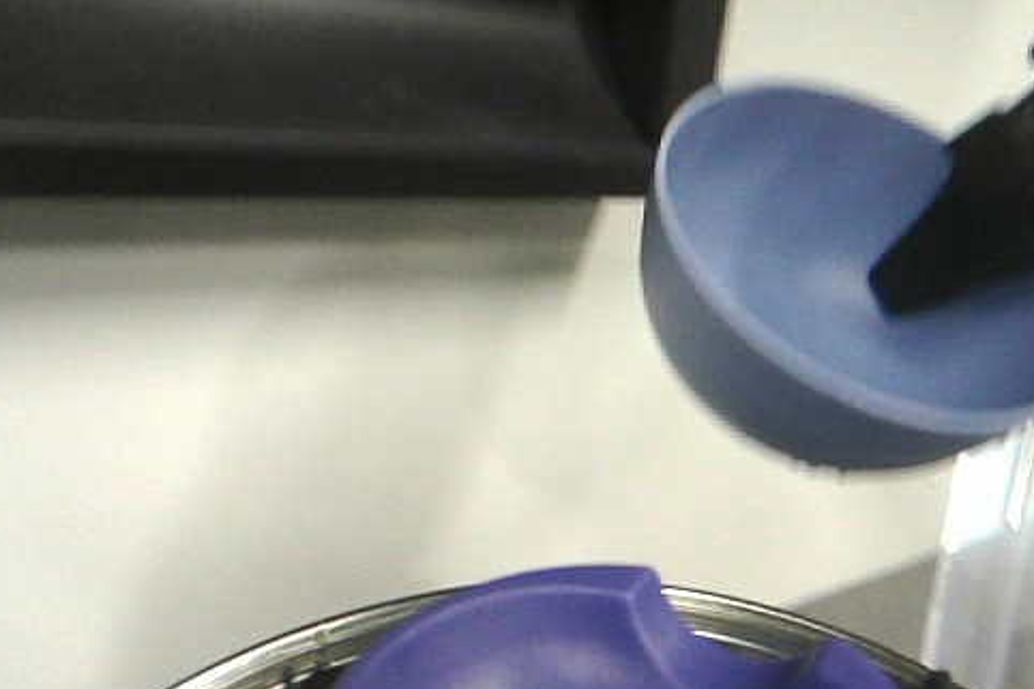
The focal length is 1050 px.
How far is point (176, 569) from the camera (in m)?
0.455
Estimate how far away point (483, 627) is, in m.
0.102
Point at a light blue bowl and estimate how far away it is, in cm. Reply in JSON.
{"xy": [786, 187], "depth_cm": 36.4}
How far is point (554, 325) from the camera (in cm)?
53.8
